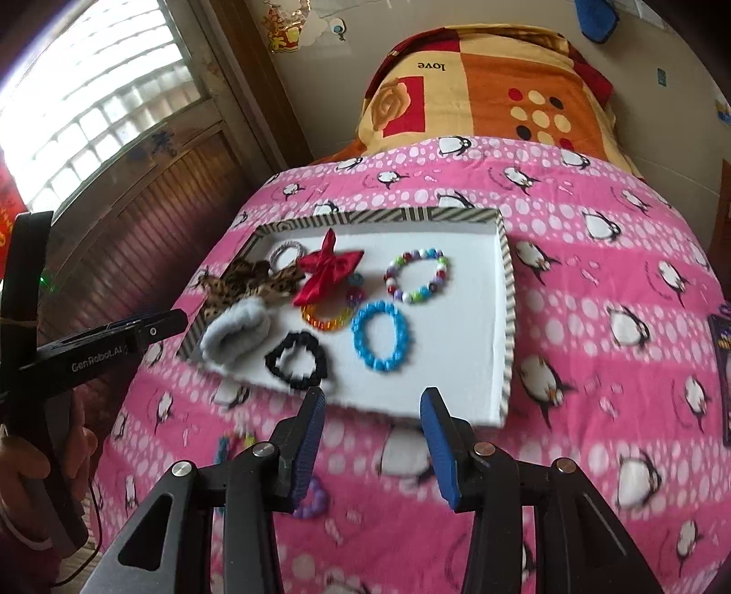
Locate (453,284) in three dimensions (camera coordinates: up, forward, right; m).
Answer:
(0.039, 0.264, 0.083)

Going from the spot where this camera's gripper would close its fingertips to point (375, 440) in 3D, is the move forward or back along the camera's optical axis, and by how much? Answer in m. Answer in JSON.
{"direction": "forward", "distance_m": 0.071}

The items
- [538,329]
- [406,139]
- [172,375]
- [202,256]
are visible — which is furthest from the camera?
[202,256]

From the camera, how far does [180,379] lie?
29.3cm

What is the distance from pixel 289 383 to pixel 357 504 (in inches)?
4.54

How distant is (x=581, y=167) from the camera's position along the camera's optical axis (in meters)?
0.275

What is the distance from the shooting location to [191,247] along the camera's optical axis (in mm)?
530

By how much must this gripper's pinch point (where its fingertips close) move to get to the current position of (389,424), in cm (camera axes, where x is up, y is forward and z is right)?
(-4.0, 7.6, 1.5)

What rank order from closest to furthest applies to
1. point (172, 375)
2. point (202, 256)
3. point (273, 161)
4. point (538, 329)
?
point (538, 329) → point (172, 375) → point (202, 256) → point (273, 161)

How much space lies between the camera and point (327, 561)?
0.150 m

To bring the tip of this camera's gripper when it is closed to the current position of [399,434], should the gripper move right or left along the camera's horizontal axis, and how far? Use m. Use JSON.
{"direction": "right", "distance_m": 0.022}

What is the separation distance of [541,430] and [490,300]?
0.125 metres

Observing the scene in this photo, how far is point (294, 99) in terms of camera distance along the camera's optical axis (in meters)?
0.604

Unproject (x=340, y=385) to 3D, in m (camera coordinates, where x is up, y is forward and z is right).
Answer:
(-0.052, 0.234, -0.024)

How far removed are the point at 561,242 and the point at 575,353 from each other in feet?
0.453

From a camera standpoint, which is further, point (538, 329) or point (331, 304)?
point (331, 304)

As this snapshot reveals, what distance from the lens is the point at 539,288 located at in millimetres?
236

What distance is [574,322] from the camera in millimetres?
206

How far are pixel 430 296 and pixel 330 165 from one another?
0.372 meters

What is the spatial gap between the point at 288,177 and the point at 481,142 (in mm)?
370

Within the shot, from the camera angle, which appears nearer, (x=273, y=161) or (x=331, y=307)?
(x=331, y=307)

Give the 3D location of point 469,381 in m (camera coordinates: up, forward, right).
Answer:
(-0.045, 0.207, 0.079)

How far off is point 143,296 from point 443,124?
0.648m

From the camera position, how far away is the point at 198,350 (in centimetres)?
29.1

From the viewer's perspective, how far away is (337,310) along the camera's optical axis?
0.282m

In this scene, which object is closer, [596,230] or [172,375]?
[596,230]

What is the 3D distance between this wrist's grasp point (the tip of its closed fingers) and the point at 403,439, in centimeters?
8.6
